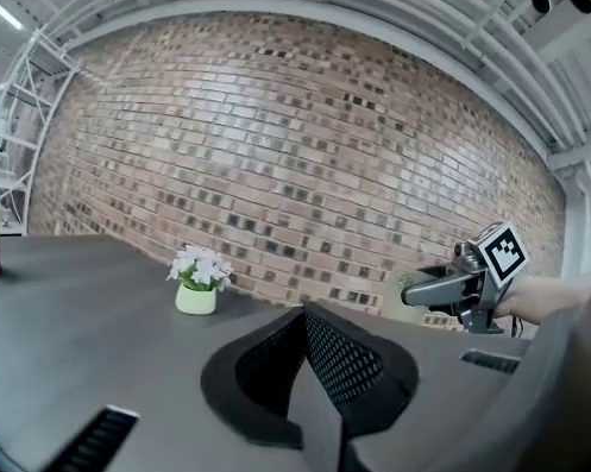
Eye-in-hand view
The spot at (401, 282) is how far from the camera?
23.5 cm
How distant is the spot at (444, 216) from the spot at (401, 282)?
80.7 cm
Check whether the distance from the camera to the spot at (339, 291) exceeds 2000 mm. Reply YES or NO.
NO
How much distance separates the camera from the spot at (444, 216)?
74.6 cm
